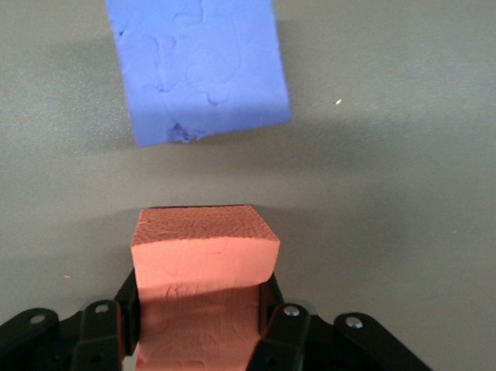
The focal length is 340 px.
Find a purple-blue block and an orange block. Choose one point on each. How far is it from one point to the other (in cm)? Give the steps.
Purple-blue block: at (198, 55), depth ≈ 12.7 cm
Orange block: at (205, 253), depth ≈ 13.2 cm
Difference in the image plane ≈ 7.6 cm
Depth difference = 13.2 − 12.7 = 0.5 cm
Distance = √(difference in the image plane² + depth difference²) = √(7.6² + 0.5²) = 7.6 cm
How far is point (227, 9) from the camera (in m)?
0.125
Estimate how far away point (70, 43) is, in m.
0.177
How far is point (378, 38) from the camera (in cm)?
19.0
